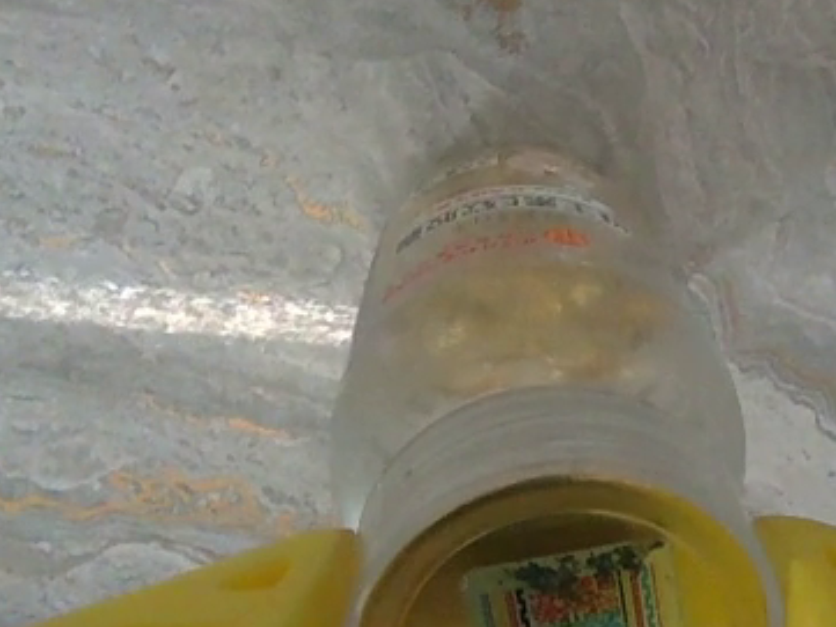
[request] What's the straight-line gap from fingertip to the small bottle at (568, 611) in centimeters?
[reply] 1.3 centimetres
